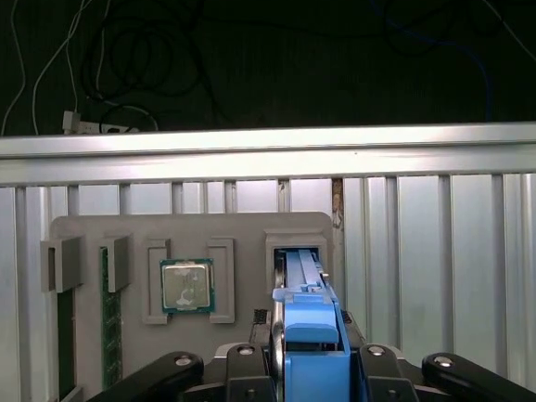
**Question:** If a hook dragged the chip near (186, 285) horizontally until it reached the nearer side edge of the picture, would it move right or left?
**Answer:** left

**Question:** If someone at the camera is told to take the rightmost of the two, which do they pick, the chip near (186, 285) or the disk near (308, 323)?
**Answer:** the disk

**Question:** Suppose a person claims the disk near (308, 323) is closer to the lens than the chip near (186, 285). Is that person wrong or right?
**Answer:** right

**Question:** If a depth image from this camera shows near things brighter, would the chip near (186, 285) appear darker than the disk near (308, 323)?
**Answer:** yes

